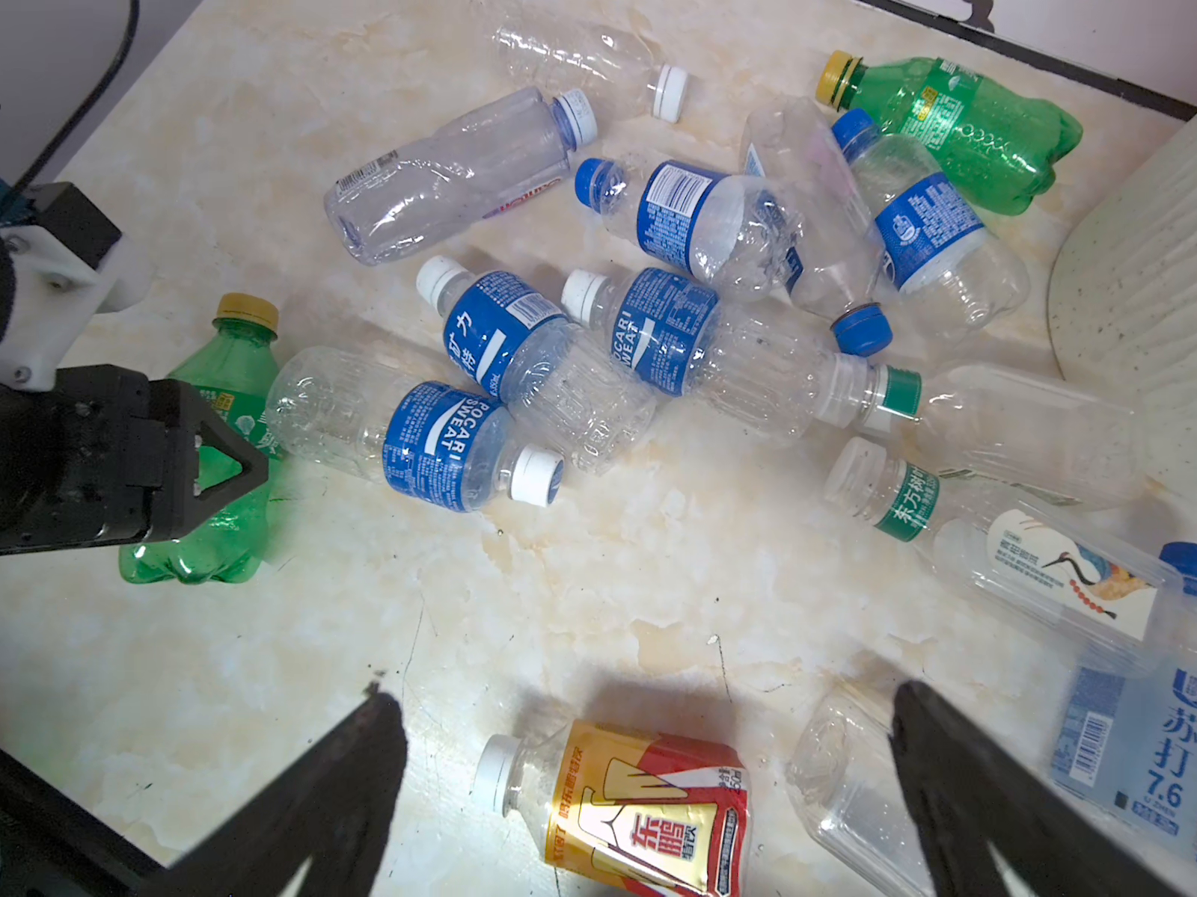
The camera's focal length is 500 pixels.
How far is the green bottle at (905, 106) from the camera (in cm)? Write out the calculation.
True size ≈ 15.8 cm
Edges: (823, 71), (1053, 170)
Size in pixels = √((1053 − 823)² + (170 − 71)²) = 250 px
Distance = focal length × true size ÷ size in pixels = 500 × 15.8 ÷ 250 = 31.6 cm
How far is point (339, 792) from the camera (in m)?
0.076
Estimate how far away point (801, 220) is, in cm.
30.6
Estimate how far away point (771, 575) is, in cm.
30.6
